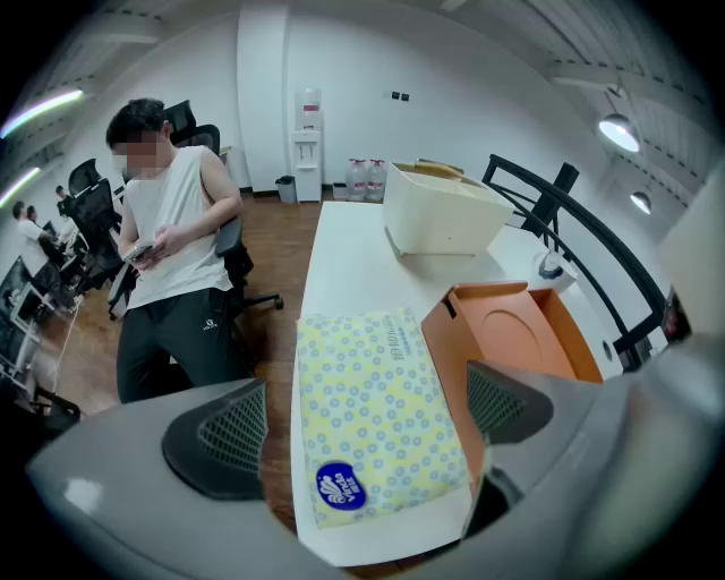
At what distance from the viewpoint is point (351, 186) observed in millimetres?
1900

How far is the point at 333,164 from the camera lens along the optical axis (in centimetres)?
184.4

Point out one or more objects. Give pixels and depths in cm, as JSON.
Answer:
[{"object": "white table", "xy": [341, 245], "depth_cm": 29.5}, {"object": "yellow tissue pack", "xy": [378, 414], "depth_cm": 13.3}]

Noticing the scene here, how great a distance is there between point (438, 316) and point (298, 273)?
1096 millimetres

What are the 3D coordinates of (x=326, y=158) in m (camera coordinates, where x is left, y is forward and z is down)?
(0.469, 1.775, -1.592)

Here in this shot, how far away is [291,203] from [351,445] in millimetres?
2144

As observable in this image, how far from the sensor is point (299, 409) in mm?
136

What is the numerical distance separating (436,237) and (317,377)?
0.247 m

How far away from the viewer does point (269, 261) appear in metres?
1.156

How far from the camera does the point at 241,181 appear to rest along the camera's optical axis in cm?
170.7

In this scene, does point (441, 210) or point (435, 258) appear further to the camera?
point (435, 258)

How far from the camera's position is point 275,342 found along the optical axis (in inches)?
32.02

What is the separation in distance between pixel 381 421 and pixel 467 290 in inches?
5.77

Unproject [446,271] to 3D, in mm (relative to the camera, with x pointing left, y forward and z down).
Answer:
(-146, 288, -30)

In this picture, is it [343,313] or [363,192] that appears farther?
[363,192]

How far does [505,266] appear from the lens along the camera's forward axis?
0.328 meters

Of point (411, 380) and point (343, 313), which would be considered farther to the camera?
point (343, 313)

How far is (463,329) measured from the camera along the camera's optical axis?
133 mm
